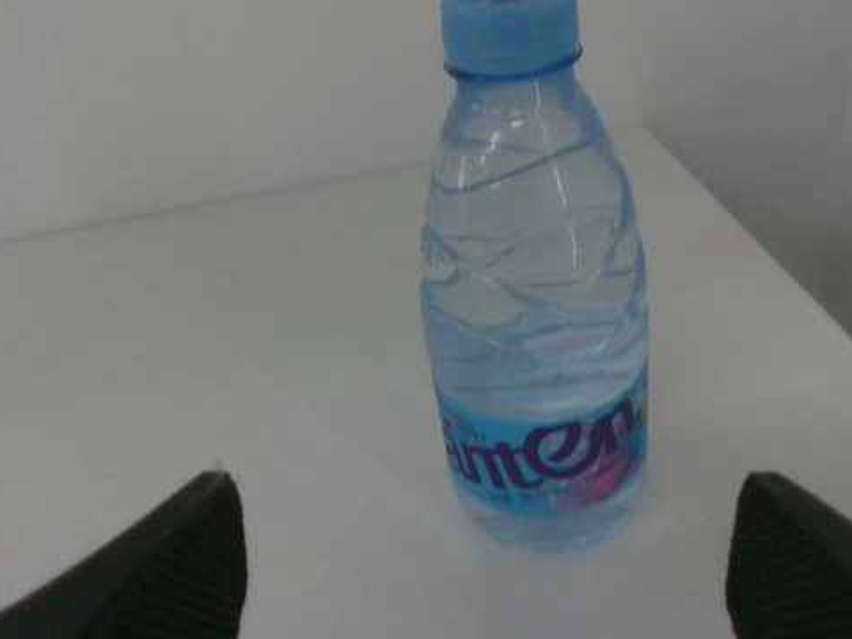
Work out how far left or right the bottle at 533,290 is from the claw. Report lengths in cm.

That's 1.6 centimetres right.

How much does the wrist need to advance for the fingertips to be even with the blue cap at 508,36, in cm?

8.9 centimetres along the approach axis.

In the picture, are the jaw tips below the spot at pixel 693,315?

Yes.

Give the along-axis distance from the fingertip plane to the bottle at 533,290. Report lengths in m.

Around 0.098 metres forward.

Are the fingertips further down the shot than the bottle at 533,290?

Yes.

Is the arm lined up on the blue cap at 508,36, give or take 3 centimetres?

No.

